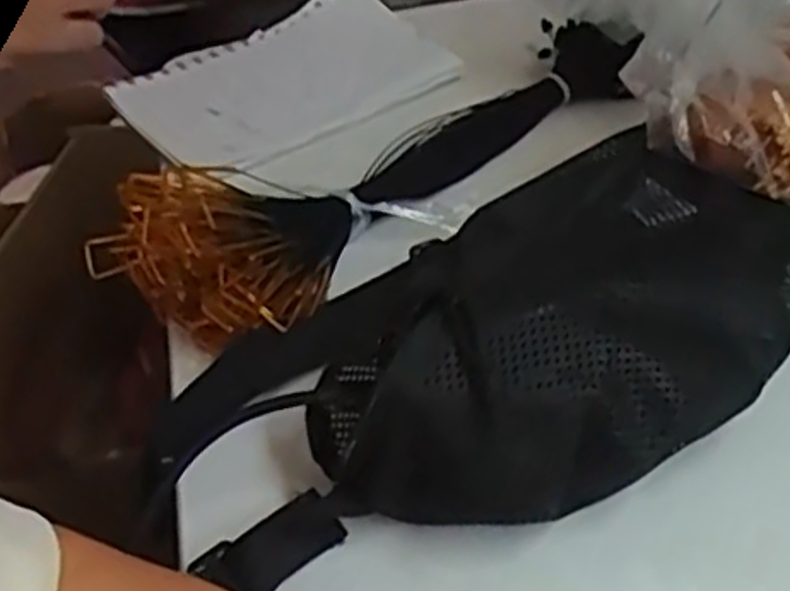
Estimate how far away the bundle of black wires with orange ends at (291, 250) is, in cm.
54.5
